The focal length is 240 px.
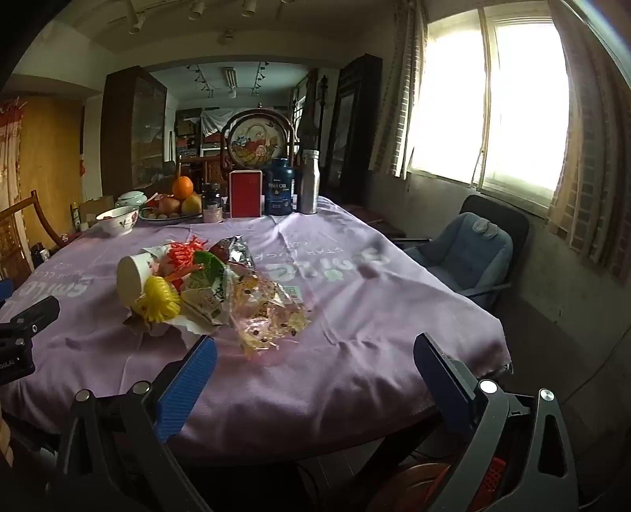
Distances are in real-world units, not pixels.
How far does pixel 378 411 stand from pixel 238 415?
129mm

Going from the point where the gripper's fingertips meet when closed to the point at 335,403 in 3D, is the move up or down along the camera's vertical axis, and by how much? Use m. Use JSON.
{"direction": "down", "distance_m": 0.084}

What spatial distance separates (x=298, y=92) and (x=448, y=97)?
3584mm

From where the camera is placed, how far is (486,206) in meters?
0.89

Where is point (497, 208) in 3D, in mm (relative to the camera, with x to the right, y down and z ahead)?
(797, -263, 834)

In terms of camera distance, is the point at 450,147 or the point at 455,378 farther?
the point at 450,147

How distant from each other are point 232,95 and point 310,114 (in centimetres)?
178.1

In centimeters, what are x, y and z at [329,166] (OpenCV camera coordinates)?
(12.3, -99.9, 224.1)

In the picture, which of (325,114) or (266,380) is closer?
(266,380)

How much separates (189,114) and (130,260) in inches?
214.72

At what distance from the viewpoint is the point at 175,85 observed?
263.1cm

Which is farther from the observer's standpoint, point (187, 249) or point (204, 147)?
point (204, 147)

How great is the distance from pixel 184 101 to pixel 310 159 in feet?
16.06

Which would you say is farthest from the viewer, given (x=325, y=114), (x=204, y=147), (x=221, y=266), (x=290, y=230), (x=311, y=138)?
(x=204, y=147)

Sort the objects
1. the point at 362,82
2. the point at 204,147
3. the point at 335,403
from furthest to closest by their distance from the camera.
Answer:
1. the point at 204,147
2. the point at 362,82
3. the point at 335,403

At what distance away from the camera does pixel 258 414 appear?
0.17 meters

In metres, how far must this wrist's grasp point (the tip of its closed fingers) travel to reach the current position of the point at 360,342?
0.15

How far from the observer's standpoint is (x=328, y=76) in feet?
7.03

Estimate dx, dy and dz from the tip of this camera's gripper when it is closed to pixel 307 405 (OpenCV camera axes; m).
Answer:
(-0.009, 0.082, 0.057)

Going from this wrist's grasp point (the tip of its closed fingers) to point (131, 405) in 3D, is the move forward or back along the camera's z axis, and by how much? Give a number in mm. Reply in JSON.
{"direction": "back", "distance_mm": 77}

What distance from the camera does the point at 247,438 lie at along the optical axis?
0.16m

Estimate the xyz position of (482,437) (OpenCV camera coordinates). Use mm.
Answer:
(45, 46, 42)

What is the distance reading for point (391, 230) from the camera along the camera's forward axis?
1583 mm

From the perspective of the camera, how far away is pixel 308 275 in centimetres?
41.3

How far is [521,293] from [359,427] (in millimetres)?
1028

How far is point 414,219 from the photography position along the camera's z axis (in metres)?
1.46

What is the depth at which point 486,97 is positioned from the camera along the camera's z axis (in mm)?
725
